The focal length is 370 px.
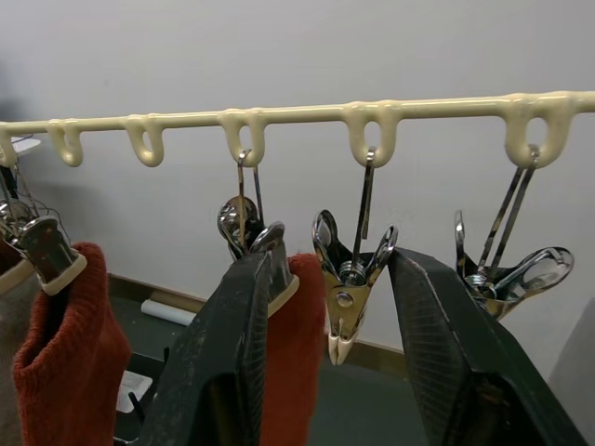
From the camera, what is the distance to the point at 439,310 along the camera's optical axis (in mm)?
71

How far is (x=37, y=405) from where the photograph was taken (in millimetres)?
142

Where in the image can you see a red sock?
[299,373]

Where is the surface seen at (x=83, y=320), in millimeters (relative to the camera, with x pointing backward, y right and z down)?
(-157, -94, 43)

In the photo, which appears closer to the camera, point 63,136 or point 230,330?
point 230,330

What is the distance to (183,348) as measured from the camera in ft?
0.210

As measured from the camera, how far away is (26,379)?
0.137m

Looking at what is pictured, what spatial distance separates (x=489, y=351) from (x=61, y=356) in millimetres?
159

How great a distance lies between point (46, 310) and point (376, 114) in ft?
0.513

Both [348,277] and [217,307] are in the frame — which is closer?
[217,307]

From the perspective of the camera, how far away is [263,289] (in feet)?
0.284

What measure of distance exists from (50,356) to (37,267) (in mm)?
36

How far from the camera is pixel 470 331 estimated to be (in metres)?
0.065

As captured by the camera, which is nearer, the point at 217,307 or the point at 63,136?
the point at 217,307

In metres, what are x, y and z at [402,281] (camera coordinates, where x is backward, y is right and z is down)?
(-0.094, 0.027, 0.016)

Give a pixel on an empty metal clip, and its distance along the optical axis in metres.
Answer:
(346, 312), 0.127 metres

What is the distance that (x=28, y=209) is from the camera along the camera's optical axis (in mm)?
149

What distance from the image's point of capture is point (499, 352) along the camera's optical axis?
0.203 ft
